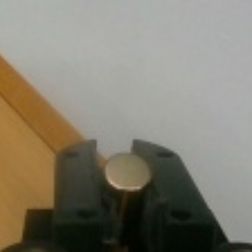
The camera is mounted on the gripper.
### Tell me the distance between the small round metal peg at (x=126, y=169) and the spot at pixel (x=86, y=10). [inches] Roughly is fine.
Approx. 5 in

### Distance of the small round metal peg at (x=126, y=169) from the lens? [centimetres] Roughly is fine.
Approx. 9 cm

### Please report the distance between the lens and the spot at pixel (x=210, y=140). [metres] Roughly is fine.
Approx. 0.16 m

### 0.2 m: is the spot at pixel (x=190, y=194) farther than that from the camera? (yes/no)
No

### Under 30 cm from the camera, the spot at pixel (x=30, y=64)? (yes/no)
Yes

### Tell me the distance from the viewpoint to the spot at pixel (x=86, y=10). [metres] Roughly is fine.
Approx. 0.20 m

